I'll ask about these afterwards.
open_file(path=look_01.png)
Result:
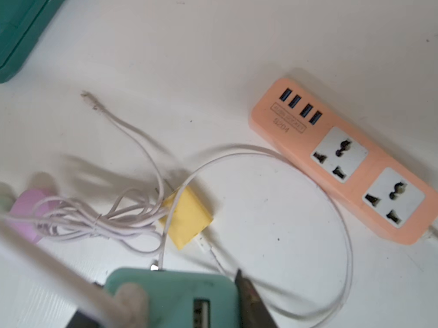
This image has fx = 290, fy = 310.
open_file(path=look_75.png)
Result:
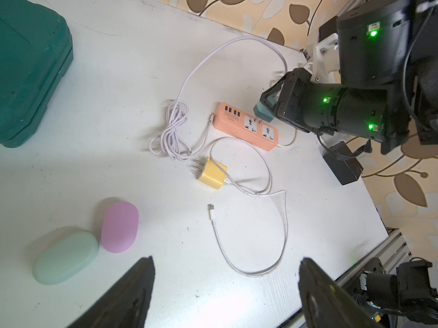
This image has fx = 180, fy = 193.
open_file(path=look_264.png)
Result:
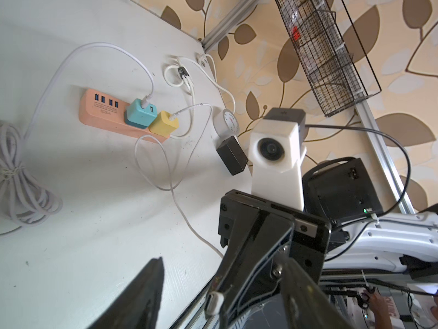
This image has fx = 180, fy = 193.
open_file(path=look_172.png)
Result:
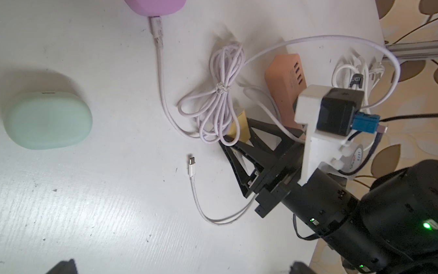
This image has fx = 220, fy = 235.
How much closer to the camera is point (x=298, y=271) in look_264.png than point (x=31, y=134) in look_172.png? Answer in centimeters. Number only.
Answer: 5.3
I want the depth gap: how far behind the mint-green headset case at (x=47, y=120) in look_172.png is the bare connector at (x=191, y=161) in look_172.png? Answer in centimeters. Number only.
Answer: 14.2
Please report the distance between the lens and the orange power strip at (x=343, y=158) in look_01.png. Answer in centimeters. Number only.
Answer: 27.1
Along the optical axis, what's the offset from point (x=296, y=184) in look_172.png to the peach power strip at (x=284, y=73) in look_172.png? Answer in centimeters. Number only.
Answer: 7.8
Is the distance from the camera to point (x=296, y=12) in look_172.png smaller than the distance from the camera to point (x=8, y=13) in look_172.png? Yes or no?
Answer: No.
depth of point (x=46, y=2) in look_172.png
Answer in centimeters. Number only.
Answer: 14.8
